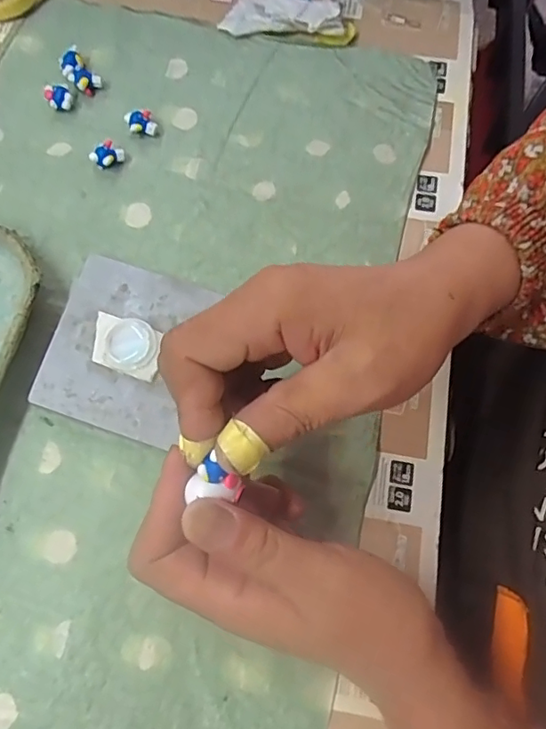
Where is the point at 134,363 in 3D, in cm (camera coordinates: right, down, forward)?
(-7.8, -0.1, 30.5)

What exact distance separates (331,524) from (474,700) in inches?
3.99

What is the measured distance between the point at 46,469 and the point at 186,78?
28.2 cm

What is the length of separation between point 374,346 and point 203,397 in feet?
0.226

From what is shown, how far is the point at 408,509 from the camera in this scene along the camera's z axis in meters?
0.304

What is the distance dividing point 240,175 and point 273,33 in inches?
4.50

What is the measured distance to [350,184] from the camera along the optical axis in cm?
37.2

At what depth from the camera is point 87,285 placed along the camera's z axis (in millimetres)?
324

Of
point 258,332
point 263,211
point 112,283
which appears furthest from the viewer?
point 263,211

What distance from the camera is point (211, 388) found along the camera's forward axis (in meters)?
0.215

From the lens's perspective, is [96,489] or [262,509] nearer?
[262,509]

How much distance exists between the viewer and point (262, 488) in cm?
26.3

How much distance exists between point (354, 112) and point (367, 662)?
336 mm

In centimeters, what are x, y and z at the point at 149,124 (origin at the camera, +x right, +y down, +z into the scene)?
(-8.2, -15.8, 36.7)

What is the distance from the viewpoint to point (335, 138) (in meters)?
0.381

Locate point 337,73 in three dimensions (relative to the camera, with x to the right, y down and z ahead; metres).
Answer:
(0.043, -0.198, 0.390)

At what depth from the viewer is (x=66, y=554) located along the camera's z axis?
282 mm

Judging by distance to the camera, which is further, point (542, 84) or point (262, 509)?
point (542, 84)

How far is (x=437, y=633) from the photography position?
23.1 cm

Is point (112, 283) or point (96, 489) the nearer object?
point (96, 489)

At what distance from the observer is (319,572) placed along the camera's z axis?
0.214m

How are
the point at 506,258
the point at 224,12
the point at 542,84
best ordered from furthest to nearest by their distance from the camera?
the point at 542,84, the point at 224,12, the point at 506,258

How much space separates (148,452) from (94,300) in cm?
9.6
